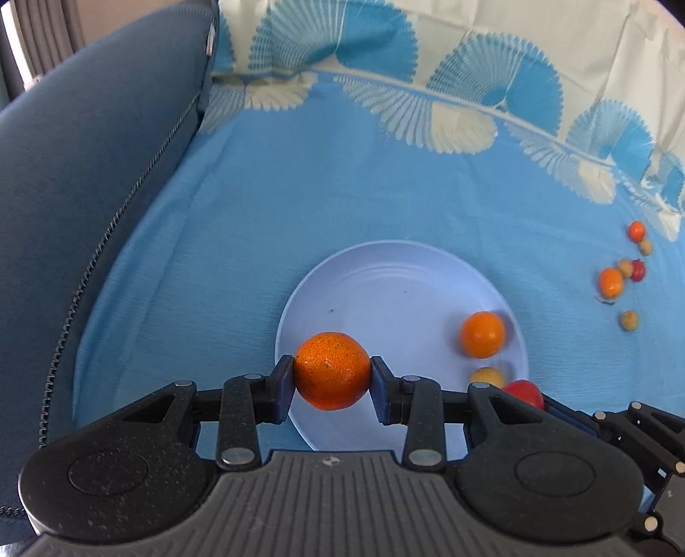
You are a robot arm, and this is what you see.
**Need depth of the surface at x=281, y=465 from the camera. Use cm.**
5.8 cm

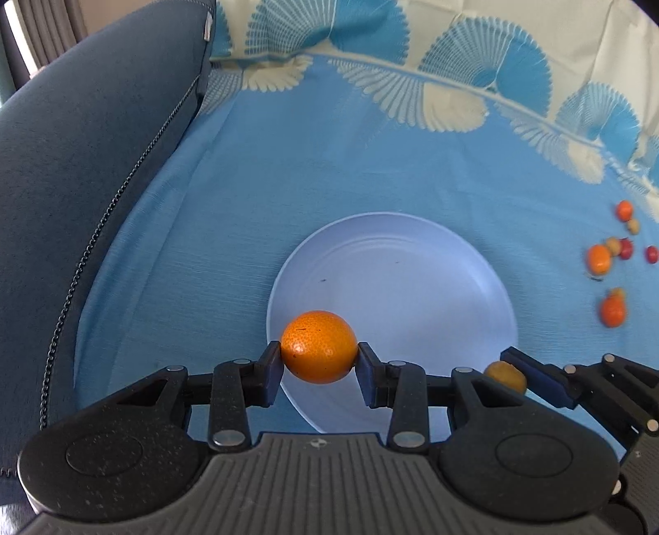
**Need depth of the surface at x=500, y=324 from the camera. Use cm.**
22.2 cm

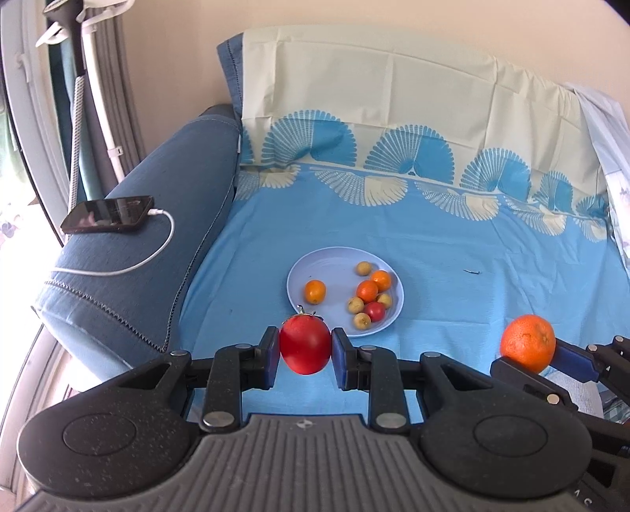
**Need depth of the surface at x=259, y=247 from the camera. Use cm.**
57.3 cm

